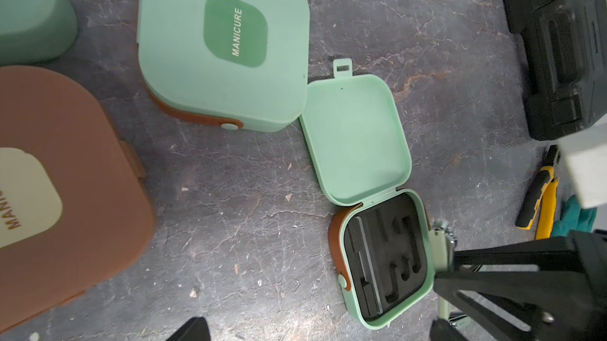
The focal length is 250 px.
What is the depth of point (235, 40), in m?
0.16
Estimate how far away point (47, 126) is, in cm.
12.0
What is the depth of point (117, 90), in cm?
15.6
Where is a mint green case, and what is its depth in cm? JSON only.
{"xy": [351, 125], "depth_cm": 23.8}
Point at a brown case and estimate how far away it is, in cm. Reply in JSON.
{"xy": [25, 109], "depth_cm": 11.7}
